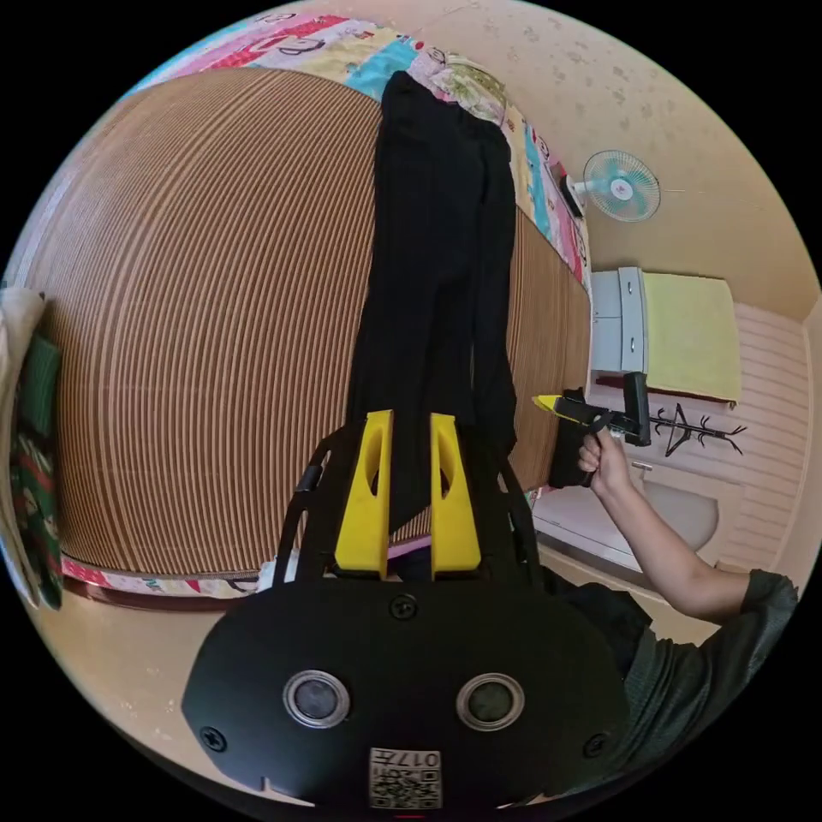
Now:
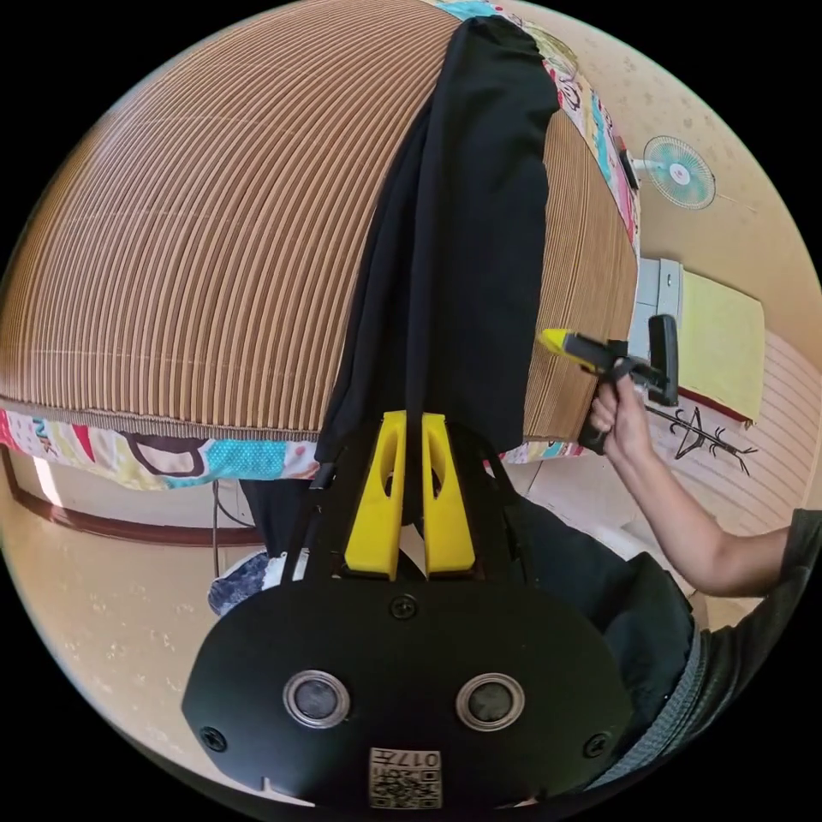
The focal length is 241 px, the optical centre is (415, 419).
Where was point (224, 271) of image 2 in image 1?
[254, 488]
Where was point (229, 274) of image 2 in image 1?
[258, 489]
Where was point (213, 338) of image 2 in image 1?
[260, 523]
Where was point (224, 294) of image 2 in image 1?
[259, 500]
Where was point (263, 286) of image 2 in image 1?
[280, 490]
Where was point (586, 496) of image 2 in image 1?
[587, 508]
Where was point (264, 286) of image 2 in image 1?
[280, 490]
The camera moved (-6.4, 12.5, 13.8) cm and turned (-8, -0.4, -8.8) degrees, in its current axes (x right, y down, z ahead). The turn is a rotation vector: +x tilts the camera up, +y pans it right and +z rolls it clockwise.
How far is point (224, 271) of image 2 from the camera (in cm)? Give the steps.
Match in image 1: (254, 488)
Lens distortion: too large to triangulate
Estimated depth ~ 12.1 cm
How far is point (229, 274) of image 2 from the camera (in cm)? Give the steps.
Match in image 1: (258, 489)
Lens distortion: too large to triangulate
Estimated depth ~ 12.4 cm
